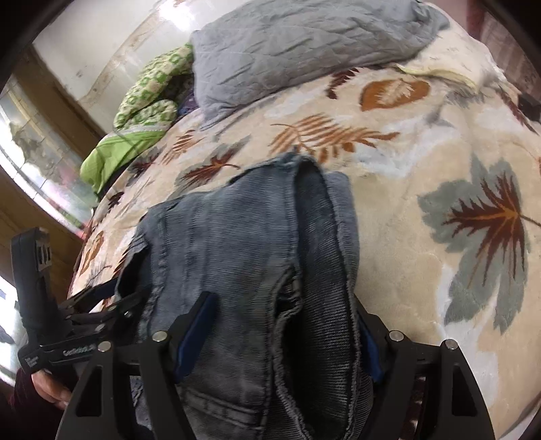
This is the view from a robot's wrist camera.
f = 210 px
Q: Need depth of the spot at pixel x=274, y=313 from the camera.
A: ~9.6 centimeters
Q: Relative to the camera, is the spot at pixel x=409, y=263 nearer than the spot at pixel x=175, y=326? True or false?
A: false
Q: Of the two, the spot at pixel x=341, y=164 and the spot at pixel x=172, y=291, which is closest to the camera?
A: the spot at pixel x=172, y=291
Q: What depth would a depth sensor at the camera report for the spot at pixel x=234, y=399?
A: ~8.3 centimeters
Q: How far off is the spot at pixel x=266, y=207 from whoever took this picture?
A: ~11.7 centimeters
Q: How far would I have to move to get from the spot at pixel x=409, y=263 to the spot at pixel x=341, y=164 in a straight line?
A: ~10.8 centimeters
